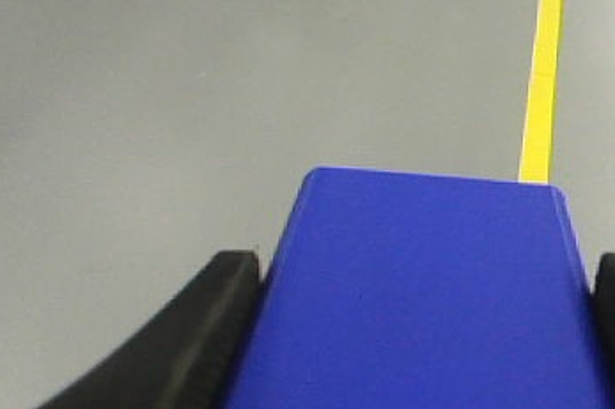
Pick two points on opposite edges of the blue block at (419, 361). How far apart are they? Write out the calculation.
True size: about 4.5 cm
Endpoints: (241, 361), (601, 361)
Size in pixels = 601 - 241 = 360 px
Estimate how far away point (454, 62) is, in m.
1.949
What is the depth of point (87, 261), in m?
1.426
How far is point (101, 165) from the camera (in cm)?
161.4
